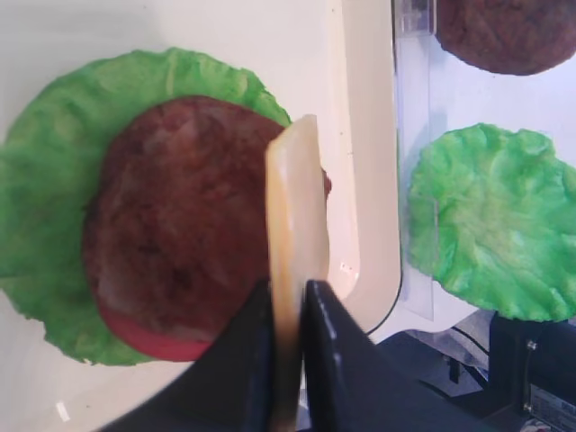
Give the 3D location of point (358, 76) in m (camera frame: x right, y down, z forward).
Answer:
(0.036, -0.062, 0.227)

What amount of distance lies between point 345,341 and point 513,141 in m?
0.20

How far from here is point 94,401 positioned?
0.19 metres

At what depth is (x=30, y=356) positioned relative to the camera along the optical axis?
0.561 ft

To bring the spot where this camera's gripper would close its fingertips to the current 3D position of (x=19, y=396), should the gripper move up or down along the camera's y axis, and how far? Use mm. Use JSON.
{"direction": "down", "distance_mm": 50}

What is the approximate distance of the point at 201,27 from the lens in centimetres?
18.1

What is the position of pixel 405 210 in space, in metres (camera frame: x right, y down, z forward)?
(0.071, 0.008, 0.268)

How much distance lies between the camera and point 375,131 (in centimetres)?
23.2

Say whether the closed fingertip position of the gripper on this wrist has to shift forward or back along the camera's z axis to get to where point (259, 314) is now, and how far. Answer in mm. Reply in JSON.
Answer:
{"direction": "back", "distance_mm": 26}

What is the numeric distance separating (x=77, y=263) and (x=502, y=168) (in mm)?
215

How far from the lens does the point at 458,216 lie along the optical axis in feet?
0.90

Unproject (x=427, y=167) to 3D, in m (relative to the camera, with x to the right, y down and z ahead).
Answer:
(0.084, -0.017, 0.268)

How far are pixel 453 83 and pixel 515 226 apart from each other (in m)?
0.10

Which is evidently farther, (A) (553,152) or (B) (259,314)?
(A) (553,152)

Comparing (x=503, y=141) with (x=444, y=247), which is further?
(x=444, y=247)

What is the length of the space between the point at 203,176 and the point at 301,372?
0.08 m

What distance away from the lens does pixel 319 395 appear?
0.09m

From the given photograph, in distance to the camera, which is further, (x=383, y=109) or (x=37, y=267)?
(x=383, y=109)

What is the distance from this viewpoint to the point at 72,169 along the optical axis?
0.15 meters

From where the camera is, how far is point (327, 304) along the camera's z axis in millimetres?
100

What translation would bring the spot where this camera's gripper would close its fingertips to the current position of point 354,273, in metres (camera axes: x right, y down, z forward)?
(0.038, 0.018, 0.144)

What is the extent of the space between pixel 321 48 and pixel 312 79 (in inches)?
0.62

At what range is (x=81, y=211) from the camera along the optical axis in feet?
0.49

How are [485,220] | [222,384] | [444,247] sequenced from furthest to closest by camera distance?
[444,247] → [485,220] → [222,384]

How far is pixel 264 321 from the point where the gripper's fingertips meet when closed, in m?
0.03

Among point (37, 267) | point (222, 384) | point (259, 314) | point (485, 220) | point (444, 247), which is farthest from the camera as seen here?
point (444, 247)

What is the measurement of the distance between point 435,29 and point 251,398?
0.765 ft
